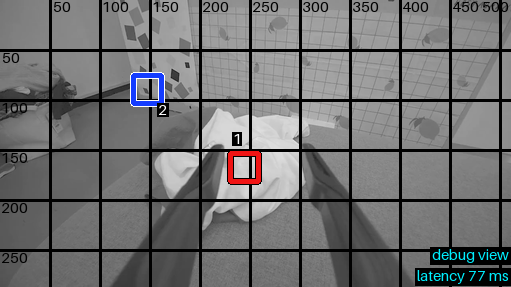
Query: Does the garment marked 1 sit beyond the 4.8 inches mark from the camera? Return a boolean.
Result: True
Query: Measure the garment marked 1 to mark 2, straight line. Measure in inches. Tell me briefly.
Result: Around 55.0 inches, point to point.
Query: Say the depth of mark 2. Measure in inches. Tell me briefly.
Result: Estimated at 54.1 inches.
